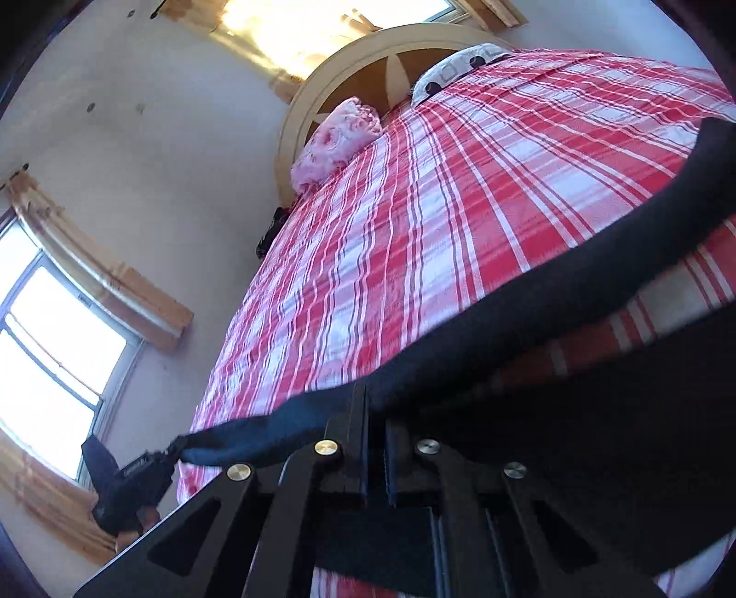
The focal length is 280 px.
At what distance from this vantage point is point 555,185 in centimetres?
22.9

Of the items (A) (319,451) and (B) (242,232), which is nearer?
(A) (319,451)

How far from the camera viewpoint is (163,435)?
3.834 feet

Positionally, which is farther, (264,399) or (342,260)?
(342,260)

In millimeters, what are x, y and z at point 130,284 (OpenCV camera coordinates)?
(-1360, -179, 1165)

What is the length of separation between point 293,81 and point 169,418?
6.969ft

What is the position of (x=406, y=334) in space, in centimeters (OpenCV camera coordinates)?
(3.5, 1.7, 27.4)

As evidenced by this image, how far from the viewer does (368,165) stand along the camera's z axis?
0.888 metres

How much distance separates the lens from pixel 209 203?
1.923m

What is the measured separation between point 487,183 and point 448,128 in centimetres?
39.3

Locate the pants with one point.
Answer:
[552,285]

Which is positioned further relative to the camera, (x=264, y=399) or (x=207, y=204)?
(x=207, y=204)

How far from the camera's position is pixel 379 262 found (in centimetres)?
40.9

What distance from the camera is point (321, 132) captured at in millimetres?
1166

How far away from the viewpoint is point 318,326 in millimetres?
432

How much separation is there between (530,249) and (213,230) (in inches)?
89.30

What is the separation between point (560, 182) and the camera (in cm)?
22.7

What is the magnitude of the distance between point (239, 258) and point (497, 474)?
2246mm
